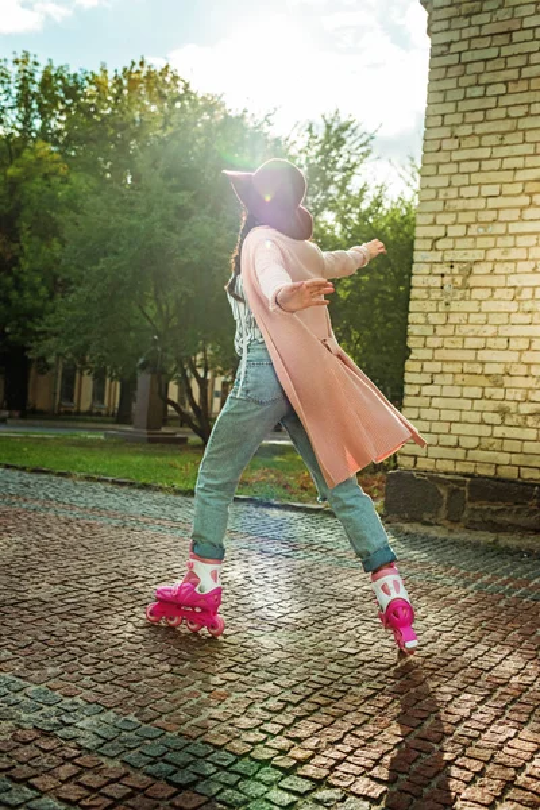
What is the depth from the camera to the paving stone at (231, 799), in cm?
225.2
